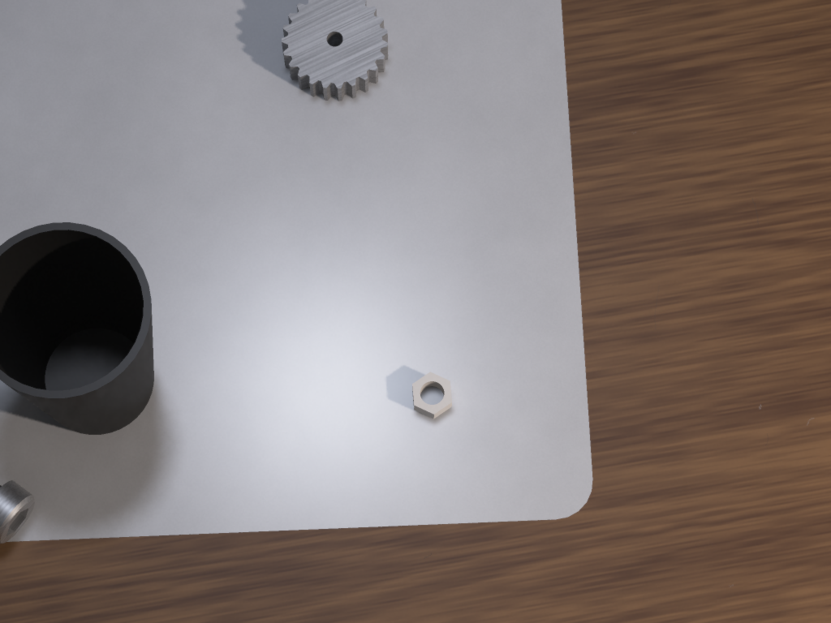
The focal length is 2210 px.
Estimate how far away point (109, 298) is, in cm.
90.2
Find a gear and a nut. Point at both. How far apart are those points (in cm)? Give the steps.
Gear: at (339, 61), depth ≈ 96.2 cm
Nut: at (438, 384), depth ≈ 93.0 cm
Gap across the image ≈ 14.6 cm
Depth gap = 96.2 - 93.0 = 3.2 cm
Distance = √(gap across the image² + depth gap²) = √(14.6² + 3.2²) = 14.9 cm
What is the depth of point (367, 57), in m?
0.963
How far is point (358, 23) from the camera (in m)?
0.967
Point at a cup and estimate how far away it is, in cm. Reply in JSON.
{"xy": [76, 326], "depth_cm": 93.3}
